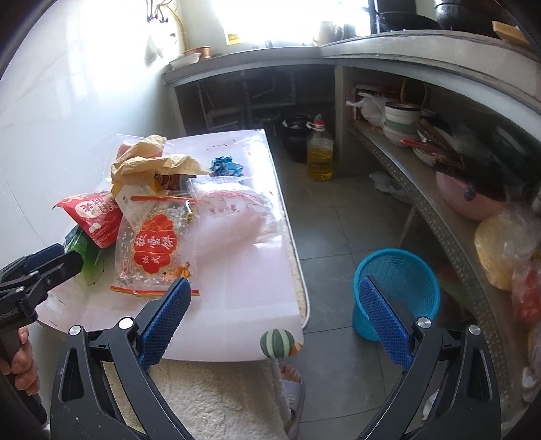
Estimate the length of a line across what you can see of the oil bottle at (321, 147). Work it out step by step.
Real size ≈ 14.9 cm
Opposite edges: (306, 148), (333, 147)
Size in pixels = √((333 − 306)² + (148 − 147)²) = 27 px
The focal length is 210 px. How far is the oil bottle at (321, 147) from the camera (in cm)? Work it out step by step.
Depth = focal length × real size / size in pixels = 210 × 14.9 / 27 = 115.9 cm
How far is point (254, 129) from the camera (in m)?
1.544
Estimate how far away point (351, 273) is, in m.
0.731
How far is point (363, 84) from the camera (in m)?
0.801
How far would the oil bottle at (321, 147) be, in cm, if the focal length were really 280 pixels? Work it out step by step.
Depth = focal length × real size / size in pixels = 280 × 14.9 / 27 = 154.5 cm
